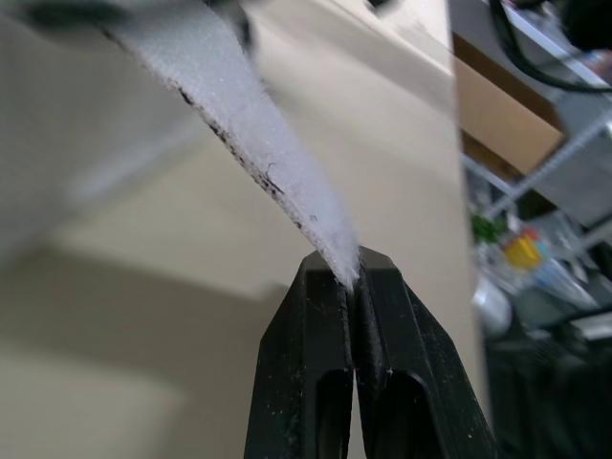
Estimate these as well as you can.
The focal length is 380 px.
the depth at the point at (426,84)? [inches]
It's roughly 11.0in from the lens.
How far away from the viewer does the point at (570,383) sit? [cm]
It's roughly 23.8cm from the lens.
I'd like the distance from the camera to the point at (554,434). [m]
0.224m.
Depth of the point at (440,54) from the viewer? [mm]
I'd say 342mm.
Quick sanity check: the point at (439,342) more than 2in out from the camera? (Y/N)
Y
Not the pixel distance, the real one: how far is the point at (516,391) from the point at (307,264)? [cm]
Best guess: 24.7cm.
